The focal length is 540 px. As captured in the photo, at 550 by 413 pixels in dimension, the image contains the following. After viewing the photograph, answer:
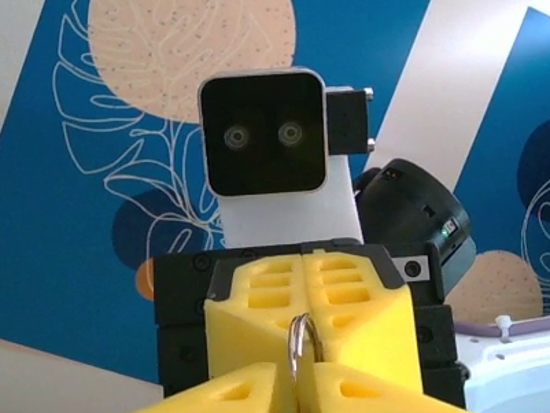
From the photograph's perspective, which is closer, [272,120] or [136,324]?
[272,120]

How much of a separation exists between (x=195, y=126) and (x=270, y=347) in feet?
1.812

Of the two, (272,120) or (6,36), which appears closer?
(272,120)

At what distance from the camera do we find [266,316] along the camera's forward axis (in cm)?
12.0

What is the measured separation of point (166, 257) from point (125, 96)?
1.586 ft

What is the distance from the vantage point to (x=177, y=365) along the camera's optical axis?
180mm

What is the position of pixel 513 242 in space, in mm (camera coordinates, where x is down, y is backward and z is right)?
(48, -721, 322)

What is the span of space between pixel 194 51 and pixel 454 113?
0.333m

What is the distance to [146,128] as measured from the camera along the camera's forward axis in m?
0.634

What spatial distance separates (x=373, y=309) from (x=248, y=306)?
0.101 ft

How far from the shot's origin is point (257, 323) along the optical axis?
11.6 cm

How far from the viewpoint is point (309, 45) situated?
641 millimetres

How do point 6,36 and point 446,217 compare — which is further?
point 6,36

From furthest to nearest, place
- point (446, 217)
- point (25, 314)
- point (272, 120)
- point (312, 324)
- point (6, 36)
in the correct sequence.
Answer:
point (25, 314) > point (6, 36) > point (446, 217) > point (272, 120) > point (312, 324)

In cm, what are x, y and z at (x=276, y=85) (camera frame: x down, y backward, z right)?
(-4.0, -17.7, 0.1)

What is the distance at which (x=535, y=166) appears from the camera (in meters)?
0.705

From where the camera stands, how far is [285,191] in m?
0.186

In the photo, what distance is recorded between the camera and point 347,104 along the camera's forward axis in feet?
0.613

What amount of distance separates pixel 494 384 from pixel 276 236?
200mm

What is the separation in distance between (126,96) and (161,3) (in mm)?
114

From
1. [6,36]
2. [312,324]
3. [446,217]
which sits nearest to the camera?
[312,324]

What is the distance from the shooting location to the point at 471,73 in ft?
2.204

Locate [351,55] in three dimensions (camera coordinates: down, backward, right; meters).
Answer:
(-0.184, -0.649, 0.094)
